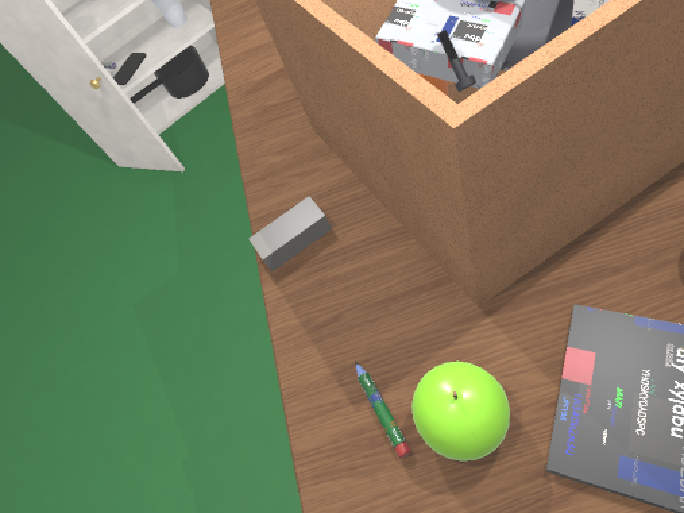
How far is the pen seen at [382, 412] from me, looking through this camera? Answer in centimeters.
42.0cm

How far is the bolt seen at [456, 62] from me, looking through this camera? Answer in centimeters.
40.2cm

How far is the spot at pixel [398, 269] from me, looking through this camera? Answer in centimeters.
49.4cm

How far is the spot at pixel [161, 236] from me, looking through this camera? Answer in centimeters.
153.3cm

